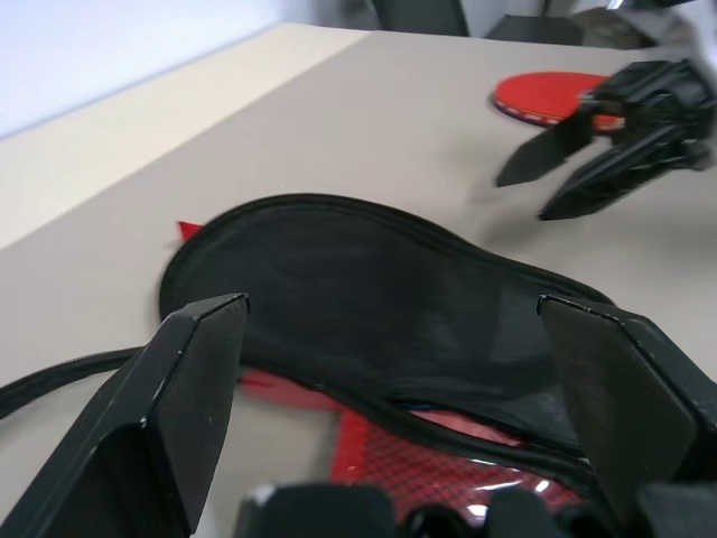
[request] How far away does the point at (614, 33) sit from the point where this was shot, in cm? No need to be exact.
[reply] 24 centimetres
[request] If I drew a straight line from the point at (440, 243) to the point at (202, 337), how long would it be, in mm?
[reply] 252 millimetres
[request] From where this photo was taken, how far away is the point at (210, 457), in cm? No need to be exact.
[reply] 7 centimetres
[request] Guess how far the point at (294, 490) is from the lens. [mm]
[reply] 51 millimetres
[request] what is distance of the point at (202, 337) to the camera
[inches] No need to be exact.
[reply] 3 inches
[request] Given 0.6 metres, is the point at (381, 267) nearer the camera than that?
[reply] yes
